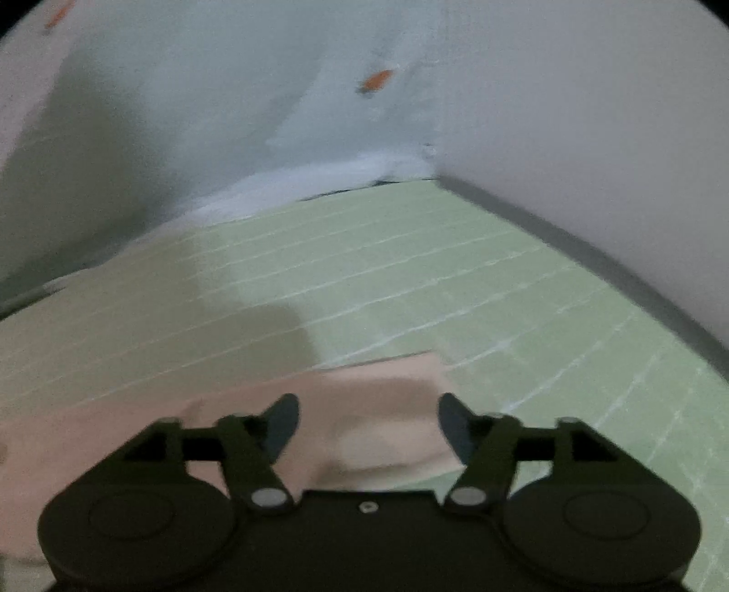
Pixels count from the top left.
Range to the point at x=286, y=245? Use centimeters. Around 36.8cm.
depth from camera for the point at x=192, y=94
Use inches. Depth: 12.1in.
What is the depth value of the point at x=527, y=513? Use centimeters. Around 4.7cm.
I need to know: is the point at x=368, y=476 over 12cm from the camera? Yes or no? Yes
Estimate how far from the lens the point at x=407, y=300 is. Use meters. About 0.293m from the camera.
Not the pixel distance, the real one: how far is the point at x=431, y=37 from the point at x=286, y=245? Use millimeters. Close to 427mm.
